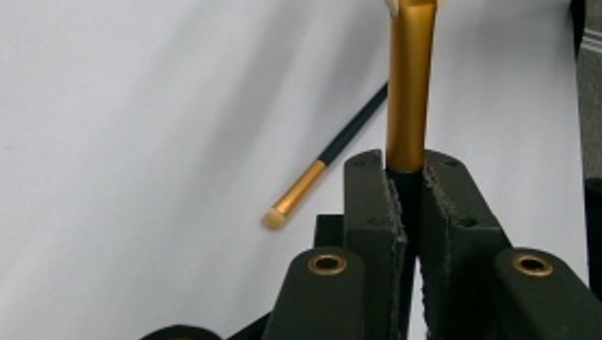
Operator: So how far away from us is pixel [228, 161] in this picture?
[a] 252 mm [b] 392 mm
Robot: a
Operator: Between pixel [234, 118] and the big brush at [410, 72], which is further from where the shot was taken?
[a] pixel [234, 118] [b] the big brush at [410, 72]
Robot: a
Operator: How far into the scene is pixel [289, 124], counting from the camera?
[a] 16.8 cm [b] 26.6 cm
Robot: b
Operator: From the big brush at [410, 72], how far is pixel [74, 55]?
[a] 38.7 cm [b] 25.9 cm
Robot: b
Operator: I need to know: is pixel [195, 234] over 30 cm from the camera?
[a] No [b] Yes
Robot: a
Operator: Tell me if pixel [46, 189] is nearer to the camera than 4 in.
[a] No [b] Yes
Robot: a
